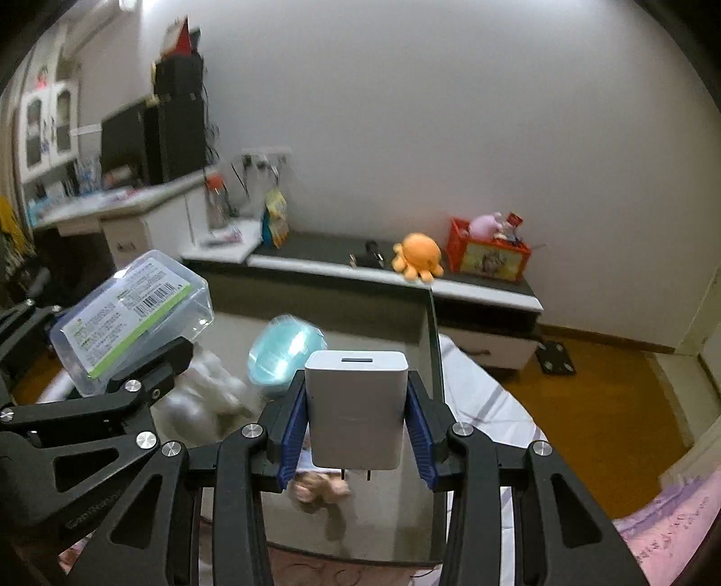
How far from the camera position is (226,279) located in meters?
0.28

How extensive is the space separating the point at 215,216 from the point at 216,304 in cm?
102.9

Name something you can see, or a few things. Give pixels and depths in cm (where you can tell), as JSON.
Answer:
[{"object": "teal round case", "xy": [283, 355], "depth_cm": 20.5}, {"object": "box", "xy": [134, 310], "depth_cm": 10.3}, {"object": "white power adapter", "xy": [355, 405], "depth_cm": 10.2}, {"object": "glass table", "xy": [383, 523]}]

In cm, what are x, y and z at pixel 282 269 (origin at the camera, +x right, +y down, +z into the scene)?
(-7.3, -4.0, 27.2)

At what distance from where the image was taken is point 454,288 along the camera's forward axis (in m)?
0.94

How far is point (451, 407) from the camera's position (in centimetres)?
21.3

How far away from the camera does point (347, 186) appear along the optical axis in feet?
3.61

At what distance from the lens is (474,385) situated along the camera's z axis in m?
0.23

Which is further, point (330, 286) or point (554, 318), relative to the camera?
point (554, 318)

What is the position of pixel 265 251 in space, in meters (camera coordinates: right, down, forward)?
(-0.361, -0.234, 1.068)

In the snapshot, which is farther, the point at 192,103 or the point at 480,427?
the point at 192,103

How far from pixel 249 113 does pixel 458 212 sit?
1.02 m

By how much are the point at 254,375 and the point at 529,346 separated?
44.00 inches

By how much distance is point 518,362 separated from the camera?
1.04 m

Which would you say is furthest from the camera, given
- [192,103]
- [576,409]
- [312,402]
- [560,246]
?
[560,246]

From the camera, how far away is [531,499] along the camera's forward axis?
4.8 cm

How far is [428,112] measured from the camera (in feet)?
2.84

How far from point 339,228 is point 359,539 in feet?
3.97
